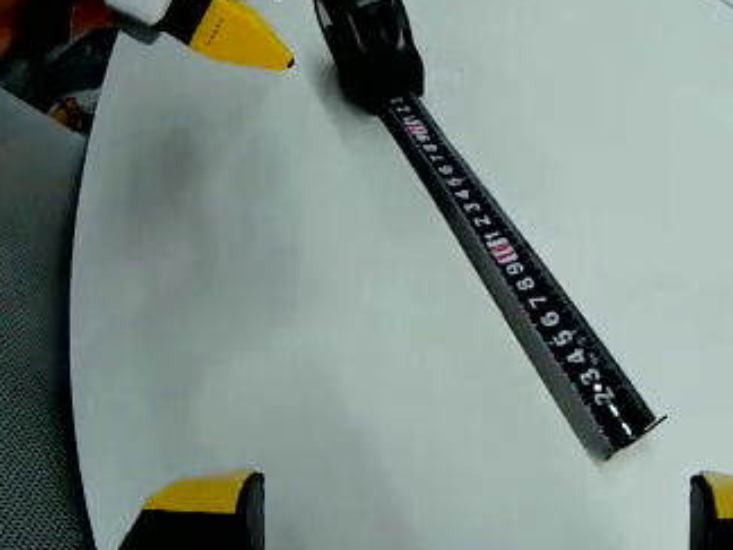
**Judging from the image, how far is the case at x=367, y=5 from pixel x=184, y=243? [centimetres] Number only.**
17.9

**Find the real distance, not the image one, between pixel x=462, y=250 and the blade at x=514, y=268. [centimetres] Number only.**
3.3

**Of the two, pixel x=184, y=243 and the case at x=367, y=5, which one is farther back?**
pixel x=184, y=243

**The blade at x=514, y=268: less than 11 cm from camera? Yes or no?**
no

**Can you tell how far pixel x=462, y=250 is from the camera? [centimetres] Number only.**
23.0

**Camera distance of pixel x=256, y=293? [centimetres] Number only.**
25.2

